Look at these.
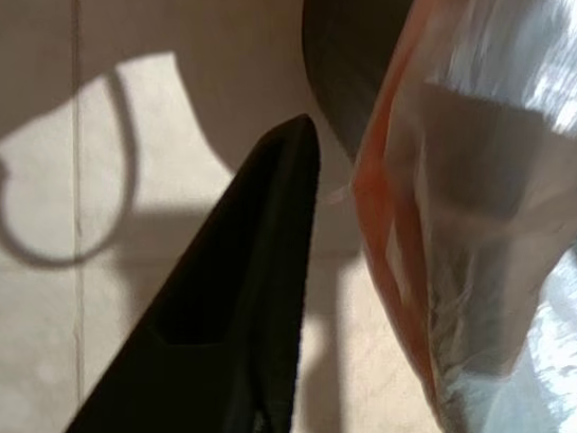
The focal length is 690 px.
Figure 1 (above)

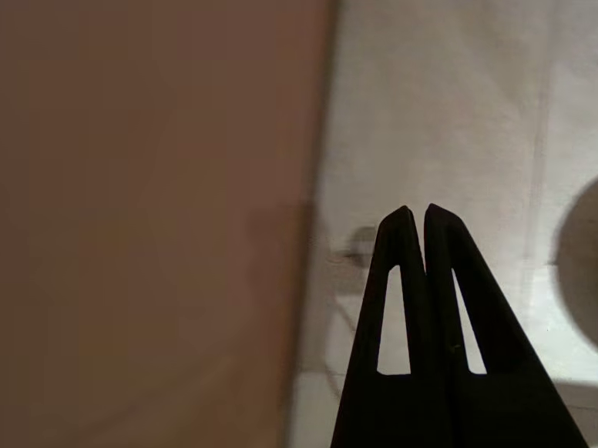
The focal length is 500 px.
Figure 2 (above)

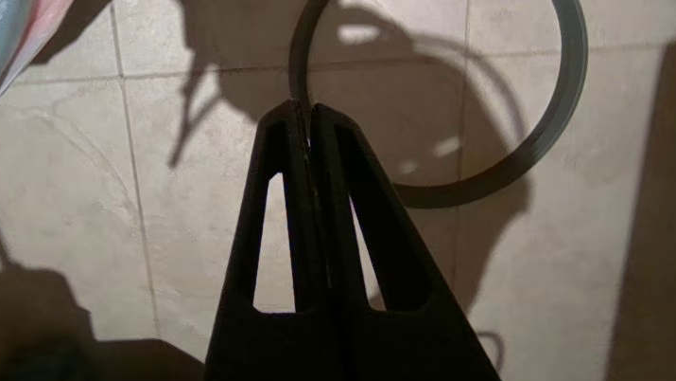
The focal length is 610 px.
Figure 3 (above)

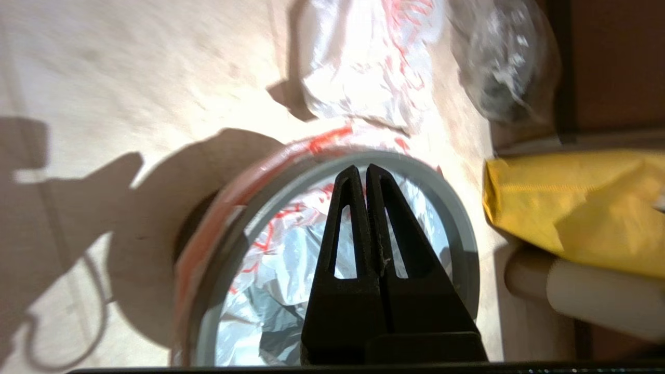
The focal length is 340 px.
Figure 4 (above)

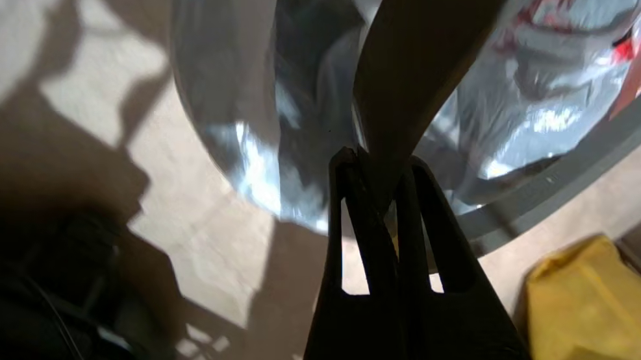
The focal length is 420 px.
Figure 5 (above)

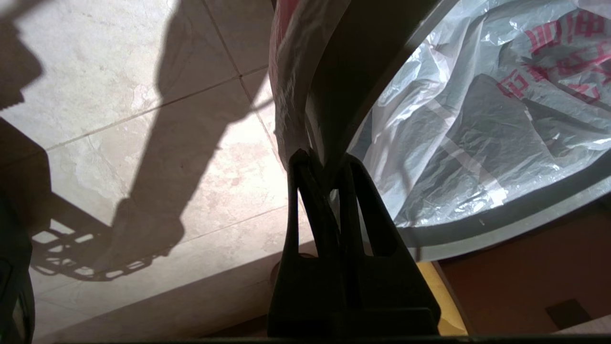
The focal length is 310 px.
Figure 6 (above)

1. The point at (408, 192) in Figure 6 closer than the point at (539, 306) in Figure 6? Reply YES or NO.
YES.
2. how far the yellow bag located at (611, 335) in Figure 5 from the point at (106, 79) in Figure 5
29 inches.
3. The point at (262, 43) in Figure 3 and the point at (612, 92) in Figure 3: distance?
13 inches.
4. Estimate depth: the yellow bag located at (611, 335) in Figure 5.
23 inches.
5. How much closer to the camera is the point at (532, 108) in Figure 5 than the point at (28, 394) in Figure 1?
9 inches.
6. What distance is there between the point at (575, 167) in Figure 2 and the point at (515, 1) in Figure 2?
10 inches.
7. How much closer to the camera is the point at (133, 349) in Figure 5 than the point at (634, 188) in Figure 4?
4 inches.
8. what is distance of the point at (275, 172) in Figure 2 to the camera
23 inches.
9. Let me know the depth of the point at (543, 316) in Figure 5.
26 inches.
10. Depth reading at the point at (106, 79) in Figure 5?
19 inches.
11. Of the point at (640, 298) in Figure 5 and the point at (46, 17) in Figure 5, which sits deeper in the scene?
The point at (640, 298) in Figure 5.
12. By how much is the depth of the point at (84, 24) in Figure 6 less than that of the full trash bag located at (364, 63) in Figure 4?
7 inches.
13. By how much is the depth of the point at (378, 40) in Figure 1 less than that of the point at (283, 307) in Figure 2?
11 inches.
